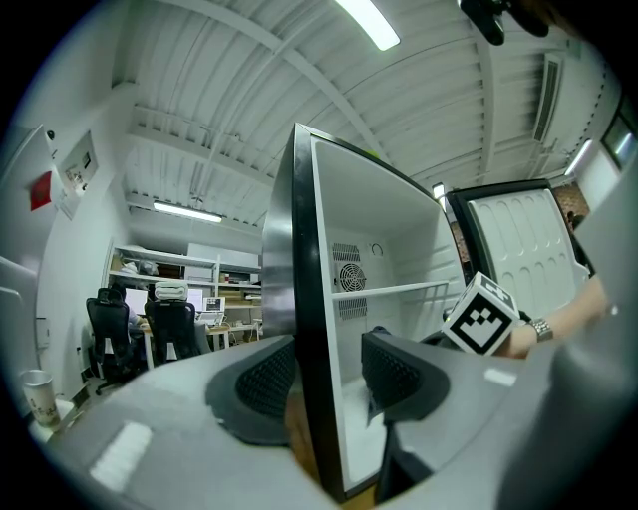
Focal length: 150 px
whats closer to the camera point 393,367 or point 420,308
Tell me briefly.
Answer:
Point 393,367, it seems.
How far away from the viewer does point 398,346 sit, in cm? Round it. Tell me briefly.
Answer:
7cm, roughly.
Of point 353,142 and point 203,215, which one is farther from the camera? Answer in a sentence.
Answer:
That's point 203,215.
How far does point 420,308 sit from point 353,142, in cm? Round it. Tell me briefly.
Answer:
Roughly 218cm in a straight line.
